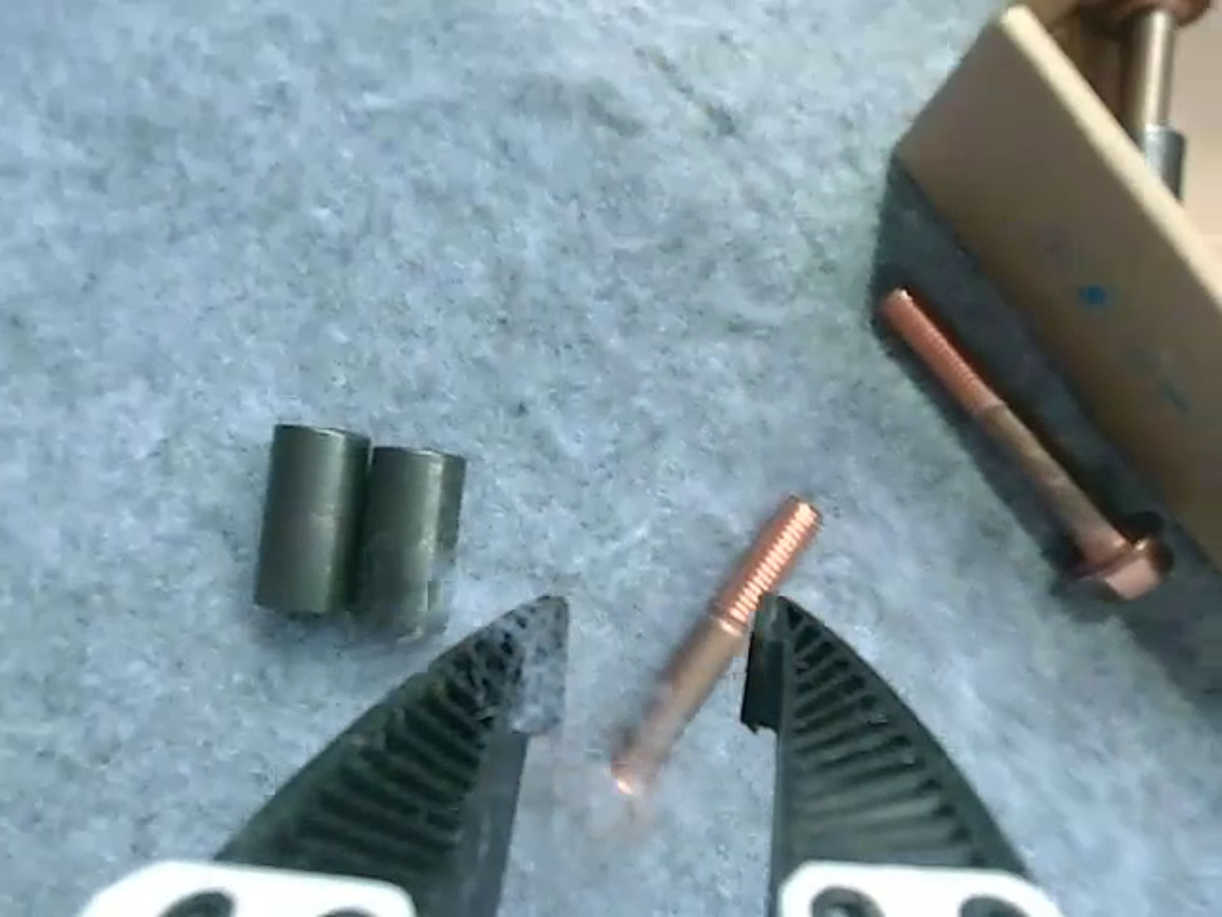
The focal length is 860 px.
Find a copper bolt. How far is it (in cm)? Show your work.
Position in the image: (716, 639)
Edge pixels: (617, 784), (811, 502)
Span in the image = sqrt((811 - 617)^2 + (784 - 502)^2) = 342 px
Actual span: about 6.6 cm
Depth = focal length * actual span / span in the image = 860 * 6.6 / 342 = 16.6 cm
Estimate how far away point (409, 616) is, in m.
0.158
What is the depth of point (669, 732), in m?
0.165
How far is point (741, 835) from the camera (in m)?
0.173
